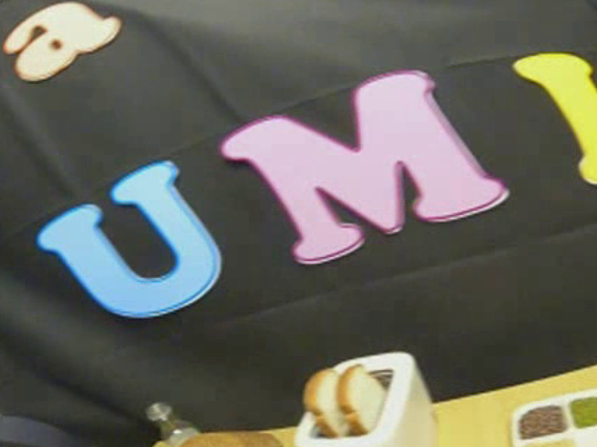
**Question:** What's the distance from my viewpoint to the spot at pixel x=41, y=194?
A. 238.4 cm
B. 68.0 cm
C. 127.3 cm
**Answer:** B.

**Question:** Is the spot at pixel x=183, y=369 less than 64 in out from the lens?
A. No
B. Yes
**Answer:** B.

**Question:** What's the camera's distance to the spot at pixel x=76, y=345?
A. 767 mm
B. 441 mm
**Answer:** A.

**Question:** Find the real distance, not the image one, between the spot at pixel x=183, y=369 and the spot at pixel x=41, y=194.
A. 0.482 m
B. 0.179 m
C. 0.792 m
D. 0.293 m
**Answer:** A.

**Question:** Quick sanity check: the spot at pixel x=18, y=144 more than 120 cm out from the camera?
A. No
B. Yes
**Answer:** A.

